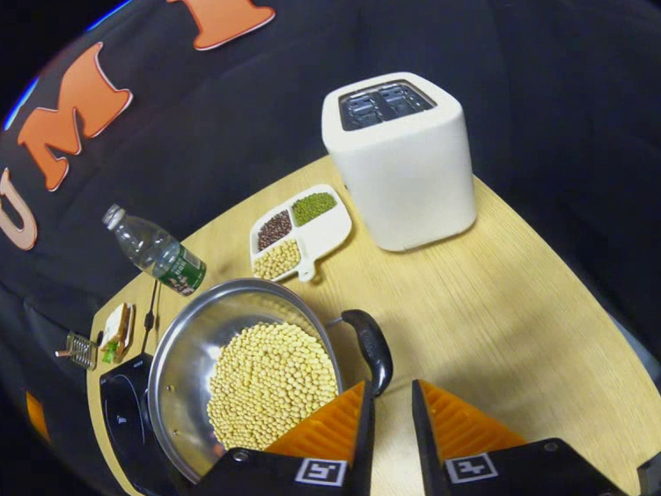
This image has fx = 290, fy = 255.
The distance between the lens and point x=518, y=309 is 0.202 metres.
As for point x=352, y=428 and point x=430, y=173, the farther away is point x=430, y=173.
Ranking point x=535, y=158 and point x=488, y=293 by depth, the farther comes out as point x=535, y=158.
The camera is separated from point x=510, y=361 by 0.177 metres.
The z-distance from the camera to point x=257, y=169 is 0.607 metres.
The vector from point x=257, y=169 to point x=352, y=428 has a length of 0.614 metres.
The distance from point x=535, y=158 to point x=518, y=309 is 0.580 metres.
